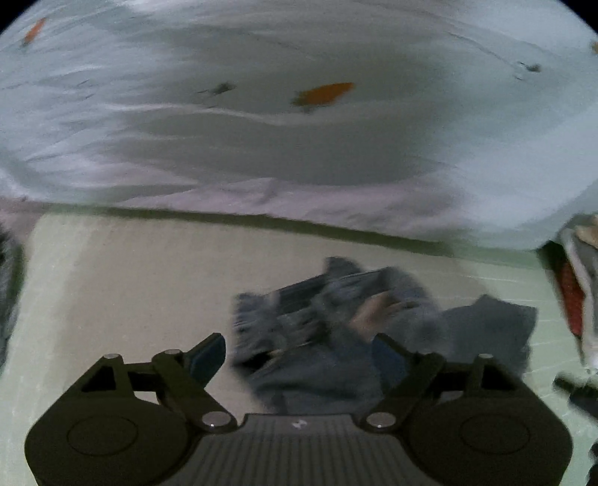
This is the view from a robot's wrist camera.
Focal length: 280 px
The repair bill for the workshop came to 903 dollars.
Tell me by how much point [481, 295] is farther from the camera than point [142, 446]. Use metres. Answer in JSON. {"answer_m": 0.344}
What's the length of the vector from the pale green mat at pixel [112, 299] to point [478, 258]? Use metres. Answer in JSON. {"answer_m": 0.602}
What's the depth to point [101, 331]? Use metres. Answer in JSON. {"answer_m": 0.269}
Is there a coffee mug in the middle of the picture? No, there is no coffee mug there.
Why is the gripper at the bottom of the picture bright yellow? It isn't yellow; it's black.
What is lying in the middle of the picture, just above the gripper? It is a crumpled piece of dark grey-blue fabric, possibly a garment.
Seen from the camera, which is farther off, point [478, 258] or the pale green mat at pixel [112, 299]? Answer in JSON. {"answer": "point [478, 258]"}
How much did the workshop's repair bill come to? The repair bill came to 903 dollars.
